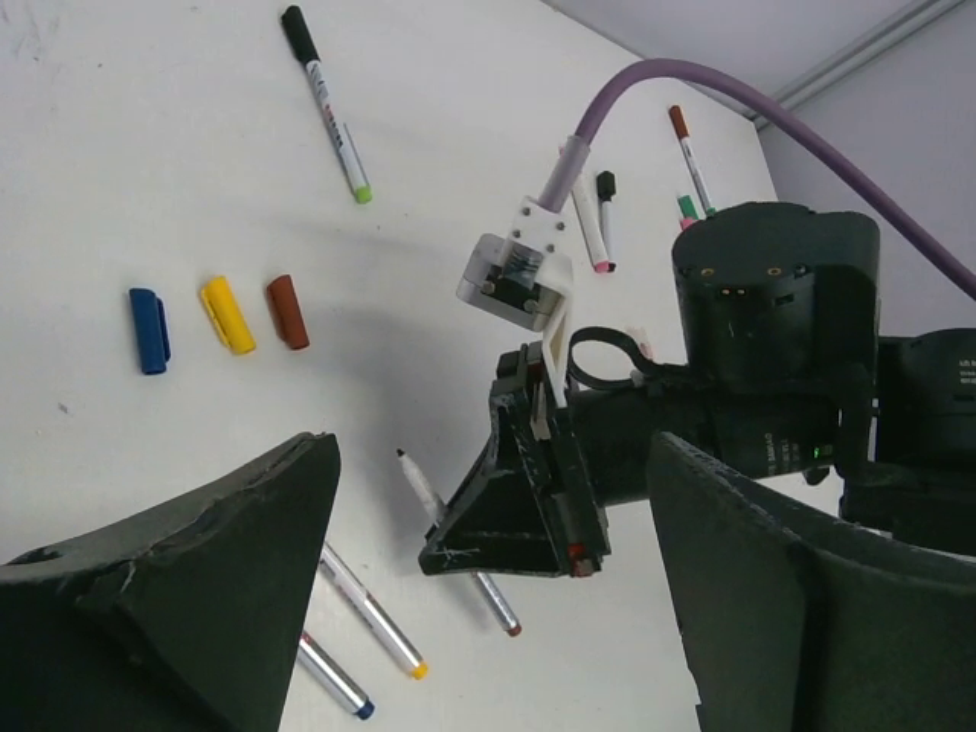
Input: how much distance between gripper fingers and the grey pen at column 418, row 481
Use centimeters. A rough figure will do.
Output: around 19 centimetres
